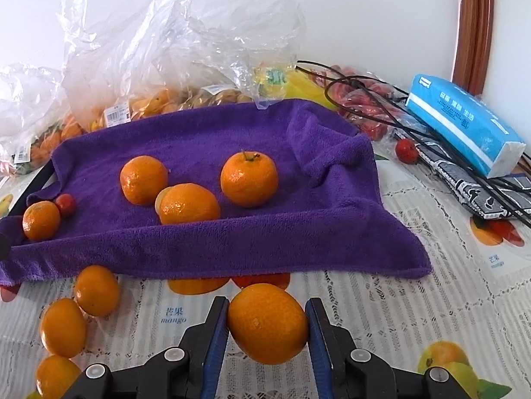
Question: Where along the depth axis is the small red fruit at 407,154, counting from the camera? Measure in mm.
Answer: 252 mm

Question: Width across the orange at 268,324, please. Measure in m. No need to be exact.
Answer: 0.04 m

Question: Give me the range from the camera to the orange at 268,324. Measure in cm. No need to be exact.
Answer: 10 cm

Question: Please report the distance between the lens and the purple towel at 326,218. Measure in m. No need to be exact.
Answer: 0.15 m

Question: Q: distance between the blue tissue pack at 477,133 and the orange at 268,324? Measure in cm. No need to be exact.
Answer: 30 cm

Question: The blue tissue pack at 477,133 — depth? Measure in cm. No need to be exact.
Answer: 21 cm

